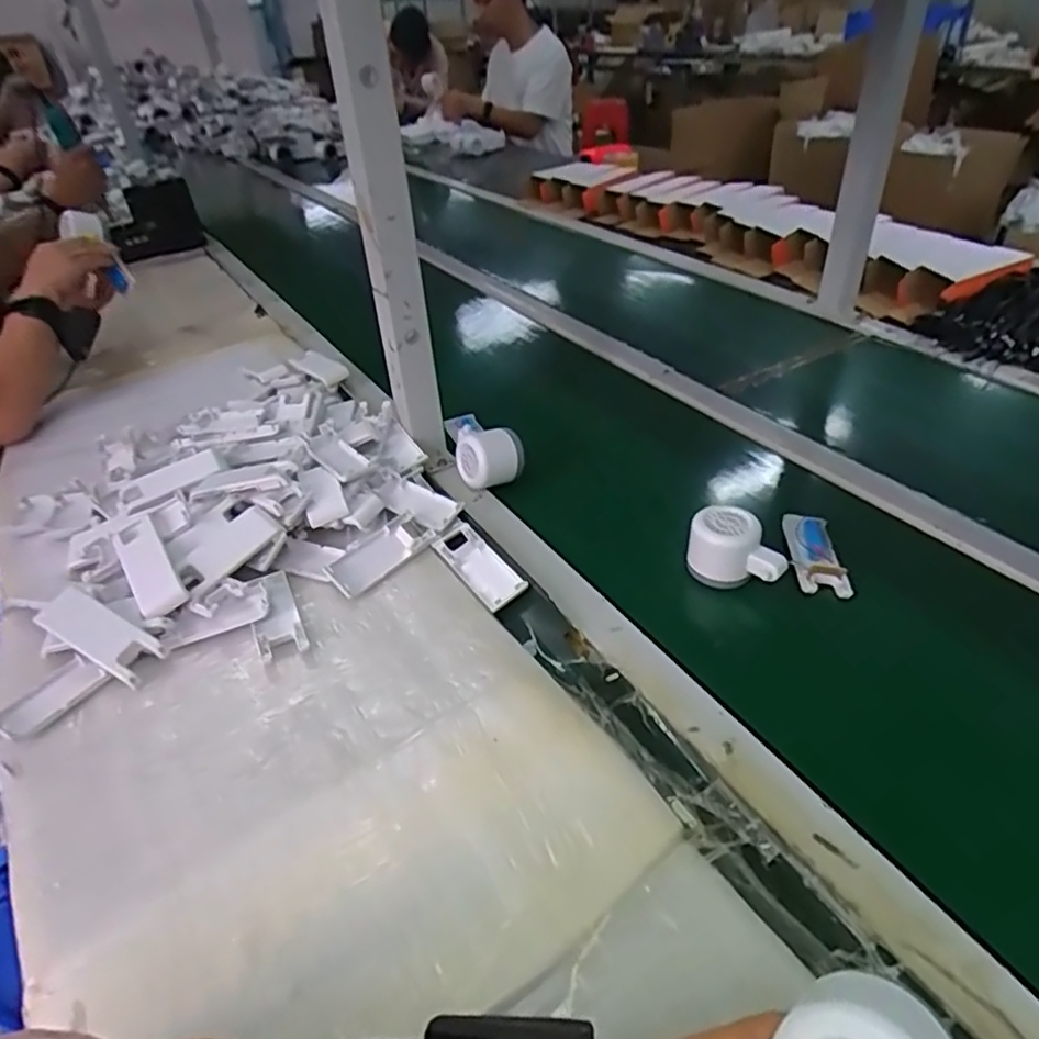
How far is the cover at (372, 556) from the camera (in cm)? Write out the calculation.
Endpoints: (335, 587), (419, 523)
Physical size ≈ 9.7 cm
Apparent size = sqrt((419 - 335)^2 + (587 - 523)^2) = 106 px
Focal length ≈ 690 px
Depth = focal length * physical size / apparent size = 690 * 9.7 / 106 = 63.1 cm
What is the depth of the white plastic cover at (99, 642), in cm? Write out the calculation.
Endpoints: (61, 591), (162, 658)
Physical size ≈ 9.7 cm
Apparent size = sqrt((162 - 61)^2 + (658 - 591)^2) = 121 px
Depth = focal length * physical size / apparent size = 690 * 9.7 / 121 = 55.3 cm
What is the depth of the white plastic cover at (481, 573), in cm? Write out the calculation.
Endpoints: (447, 533), (513, 600)
Physical size ≈ 8.5 cm
Apparent size = sqrt((513 - 447)^2 + (600 - 533)^2) = 94 px
Depth = focal length * physical size / apparent size = 690 * 8.5 / 94 = 62.4 cm
